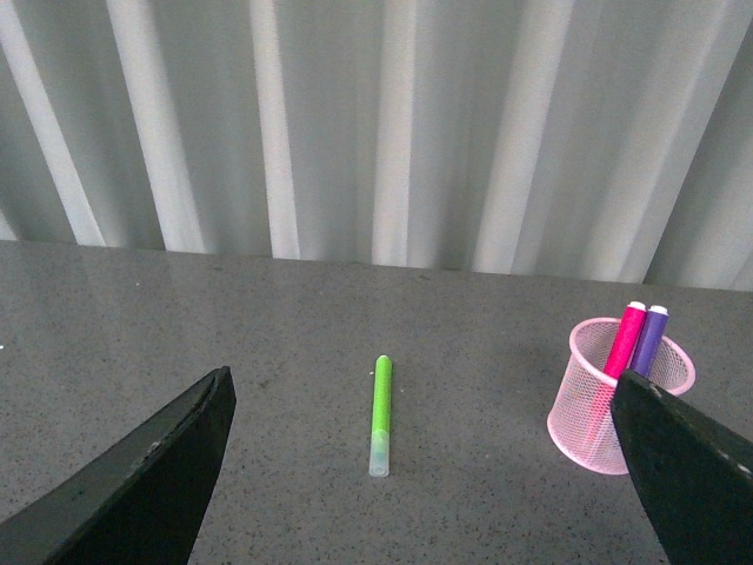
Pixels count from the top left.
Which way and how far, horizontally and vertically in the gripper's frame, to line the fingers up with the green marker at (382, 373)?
0.1 inches left, 9.2 inches down.
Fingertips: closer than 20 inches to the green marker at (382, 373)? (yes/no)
Yes.
